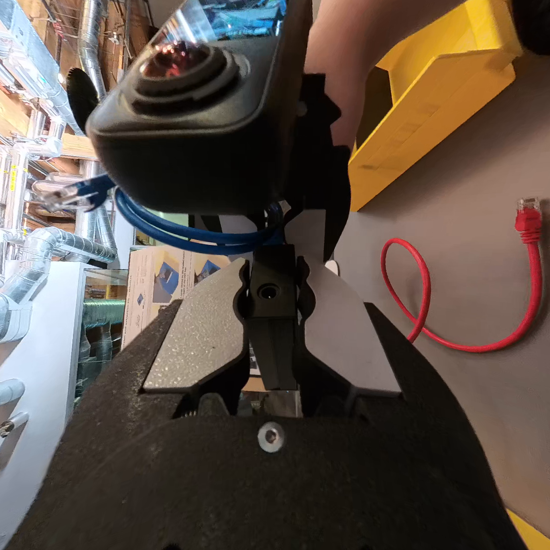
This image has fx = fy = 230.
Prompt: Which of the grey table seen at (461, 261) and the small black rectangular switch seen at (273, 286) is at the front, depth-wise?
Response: The small black rectangular switch

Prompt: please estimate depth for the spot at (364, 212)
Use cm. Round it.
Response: 44 cm

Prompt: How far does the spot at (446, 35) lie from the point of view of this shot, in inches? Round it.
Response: 11 in

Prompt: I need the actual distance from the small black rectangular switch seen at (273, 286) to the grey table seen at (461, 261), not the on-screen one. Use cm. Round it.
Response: 26 cm

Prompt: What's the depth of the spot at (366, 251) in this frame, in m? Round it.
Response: 0.43 m

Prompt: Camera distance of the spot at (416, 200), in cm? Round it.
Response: 33 cm

